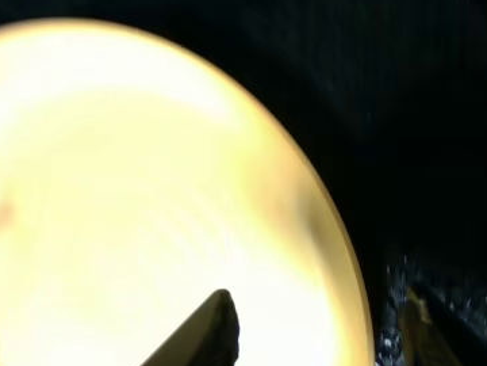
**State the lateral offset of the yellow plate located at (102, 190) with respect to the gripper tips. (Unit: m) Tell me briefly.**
Looks like 0.061 m left.

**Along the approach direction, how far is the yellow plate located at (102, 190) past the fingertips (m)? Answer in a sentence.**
The yellow plate located at (102, 190) is 0.042 m ahead.

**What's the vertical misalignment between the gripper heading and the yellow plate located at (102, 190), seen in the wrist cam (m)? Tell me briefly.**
Estimate: 0.009 m up.

